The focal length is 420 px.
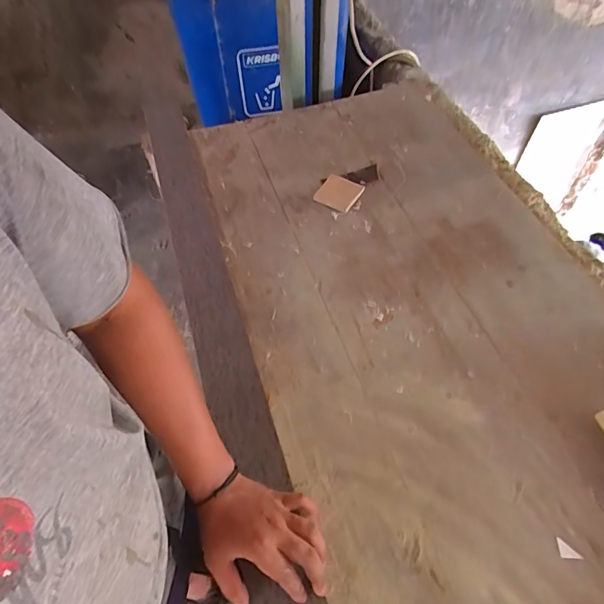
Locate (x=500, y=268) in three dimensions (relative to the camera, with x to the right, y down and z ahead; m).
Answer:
(0.309, -0.053, 0.657)

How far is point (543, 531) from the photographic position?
0.466 m

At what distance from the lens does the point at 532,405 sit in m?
0.549

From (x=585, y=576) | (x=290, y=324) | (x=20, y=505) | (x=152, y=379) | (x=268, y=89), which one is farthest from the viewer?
(x=268, y=89)

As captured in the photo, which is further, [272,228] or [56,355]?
[272,228]

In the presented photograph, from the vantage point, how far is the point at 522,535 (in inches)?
18.24

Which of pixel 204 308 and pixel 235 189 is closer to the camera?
pixel 204 308

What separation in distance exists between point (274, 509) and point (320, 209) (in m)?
0.506

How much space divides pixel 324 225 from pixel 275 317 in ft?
0.673

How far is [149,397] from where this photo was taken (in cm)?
40.1

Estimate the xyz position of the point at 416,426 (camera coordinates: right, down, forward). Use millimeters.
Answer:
(145, 158, 533)

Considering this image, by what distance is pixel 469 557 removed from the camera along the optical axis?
450mm

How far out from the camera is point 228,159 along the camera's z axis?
820 mm

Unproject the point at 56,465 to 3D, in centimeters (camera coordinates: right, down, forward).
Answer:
(-13.6, 9.1, 23.4)

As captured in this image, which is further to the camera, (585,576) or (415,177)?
(415,177)

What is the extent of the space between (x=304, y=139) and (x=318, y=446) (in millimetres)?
641

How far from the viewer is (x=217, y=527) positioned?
419mm

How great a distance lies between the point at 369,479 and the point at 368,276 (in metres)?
0.307

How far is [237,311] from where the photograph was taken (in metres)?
0.621

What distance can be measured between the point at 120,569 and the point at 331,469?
0.263m

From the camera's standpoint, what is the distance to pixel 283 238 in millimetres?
711

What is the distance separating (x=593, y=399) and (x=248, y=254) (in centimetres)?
53.4

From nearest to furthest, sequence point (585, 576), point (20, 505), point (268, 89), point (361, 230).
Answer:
point (20, 505) → point (585, 576) → point (361, 230) → point (268, 89)
